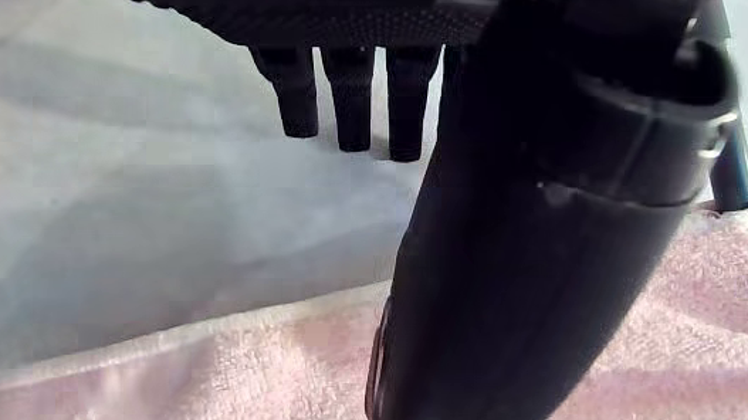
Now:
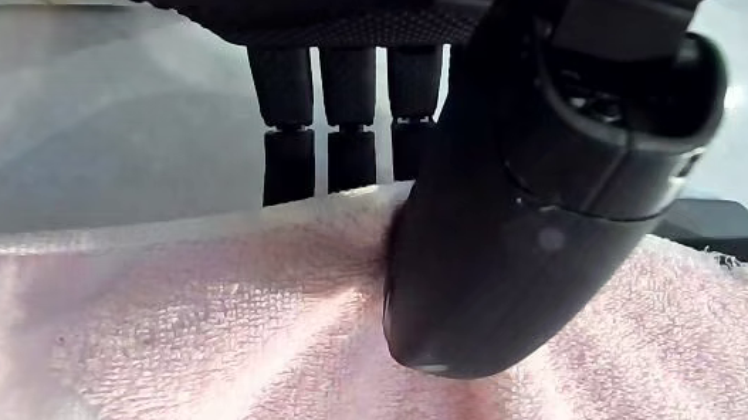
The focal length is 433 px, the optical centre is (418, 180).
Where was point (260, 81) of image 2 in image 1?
on the gripper
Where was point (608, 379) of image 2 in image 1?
hidden
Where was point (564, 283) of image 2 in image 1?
on the gripper
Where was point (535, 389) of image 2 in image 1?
hidden
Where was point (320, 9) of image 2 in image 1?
on the gripper
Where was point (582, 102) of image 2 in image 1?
on the gripper
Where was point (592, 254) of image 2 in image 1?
on the gripper
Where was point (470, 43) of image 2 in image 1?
on the gripper
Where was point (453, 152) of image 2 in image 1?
on the gripper
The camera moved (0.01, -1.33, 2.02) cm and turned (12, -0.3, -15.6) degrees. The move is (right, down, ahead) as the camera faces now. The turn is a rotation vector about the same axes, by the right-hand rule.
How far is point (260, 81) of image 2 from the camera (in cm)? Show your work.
In image 1: it moves with the camera, so can't triangulate
Depth by eye ≈ 11.5 cm
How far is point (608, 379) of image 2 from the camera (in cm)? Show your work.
In image 1: hidden, so can't triangulate
Depth by eye ≈ 11.1 cm
